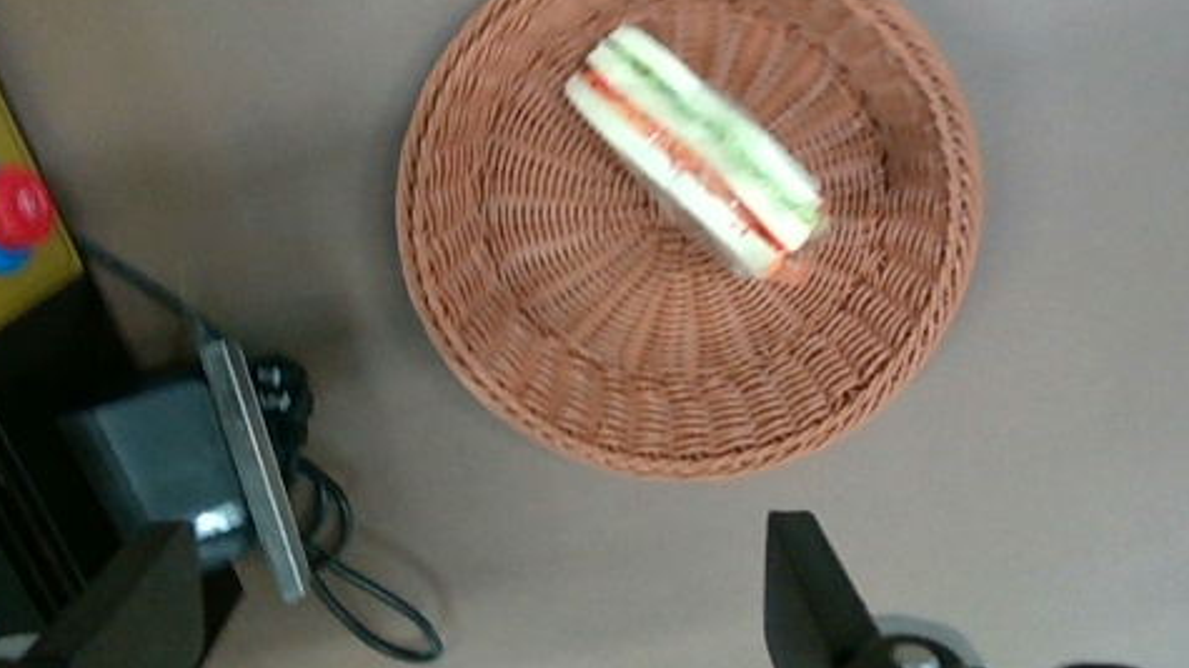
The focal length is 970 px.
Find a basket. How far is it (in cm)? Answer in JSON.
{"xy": [571, 303], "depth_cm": 54.4}
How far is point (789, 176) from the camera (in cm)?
42.2
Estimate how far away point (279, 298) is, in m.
0.560
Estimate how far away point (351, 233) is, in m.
0.547
